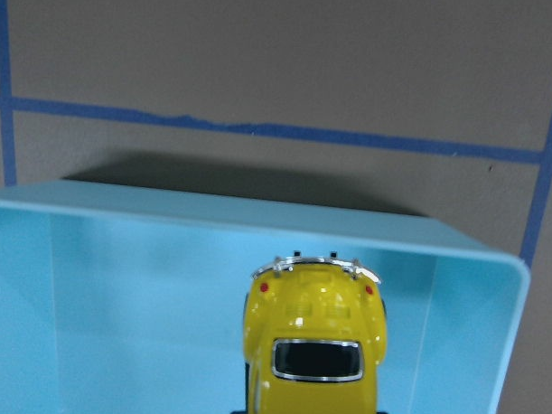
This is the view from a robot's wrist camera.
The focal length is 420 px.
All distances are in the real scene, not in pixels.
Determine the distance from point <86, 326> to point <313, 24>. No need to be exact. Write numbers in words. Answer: thirty centimetres
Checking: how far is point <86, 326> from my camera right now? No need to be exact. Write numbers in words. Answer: thirty-five centimetres
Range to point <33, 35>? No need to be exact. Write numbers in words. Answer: thirty centimetres
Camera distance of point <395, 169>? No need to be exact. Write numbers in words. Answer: thirty centimetres
